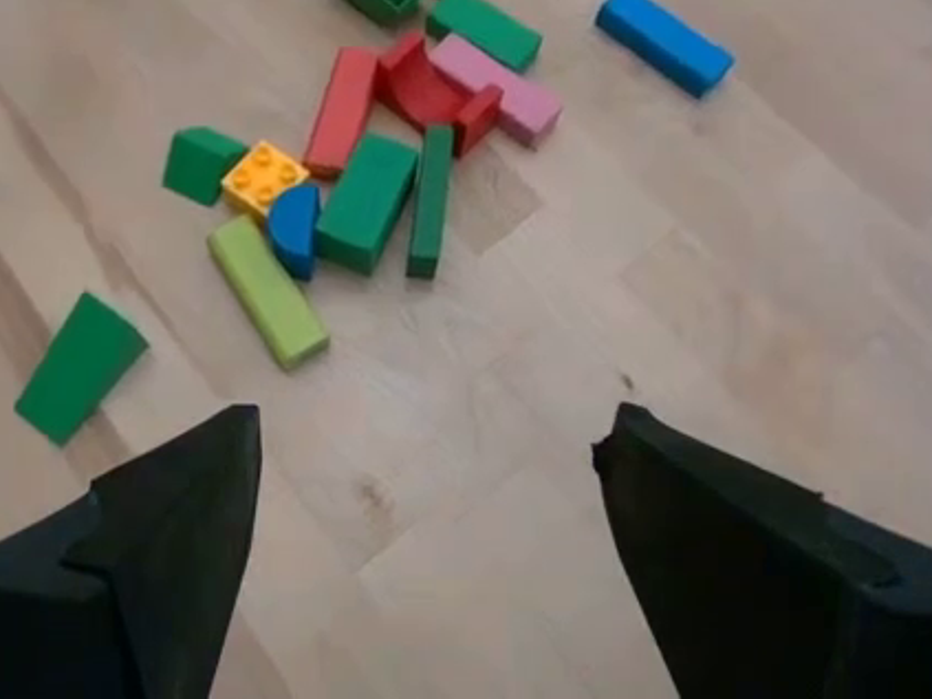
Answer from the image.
Q1. If a plate must go to the right of both the yellow studded square and the blue block at (637, 23) in the image, which one must it go beside, the yellow studded square or the blue block at (637, 23)?
A1. the blue block

Q2. When the green block at (98, 345) and the yellow studded square are slid together sideways, which edge of the green block at (98, 345) makes contact, left or right?
A2. right

Q3. If the blue block at (637, 23) is handed over to where the green block at (98, 345) sits, which way does it travel in the image, left or right?
A3. left

Q4. If the items were listed from top to bottom as they appear in the image, would the yellow studded square come before the blue block at (637, 23)?
A4. no

